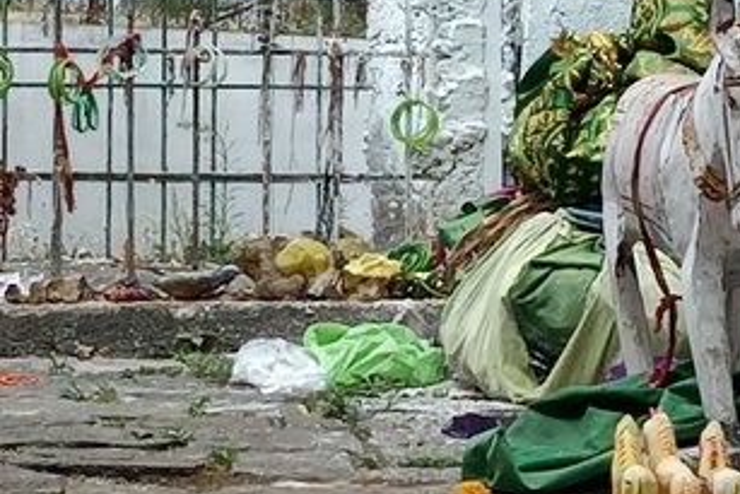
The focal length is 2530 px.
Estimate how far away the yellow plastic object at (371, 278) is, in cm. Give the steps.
Opposite edges: (340, 275), (401, 275)
True size ~ 23.5 cm
Size in the image = 401 - 340 = 61 px
Distance = focal length * true size / size in the image = 2530 * 23.5 / 61 = 974.7 cm
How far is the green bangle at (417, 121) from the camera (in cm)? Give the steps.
Opposite edges: (414, 97), (414, 151)
True size ~ 21.3 cm
Size in the image = 151 - 97 = 54 px
Distance = focal length * true size / size in the image = 2530 * 21.3 / 54 = 997.9 cm
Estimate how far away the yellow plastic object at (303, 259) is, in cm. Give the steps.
Opposite edges: (274, 259), (332, 258)
True size ~ 22.8 cm
Size in the image = sqrt((332 - 274)**2 + (259 - 258)**2) = 58 px
Distance = focal length * true size / size in the image = 2530 * 22.8 / 58 = 994.6 cm
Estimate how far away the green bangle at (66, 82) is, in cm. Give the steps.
Opposite edges: (66, 55), (66, 103)
True size ~ 18.3 cm
Size in the image = 103 - 55 = 48 px
Distance = focal length * true size / size in the image = 2530 * 18.3 / 48 = 964.6 cm
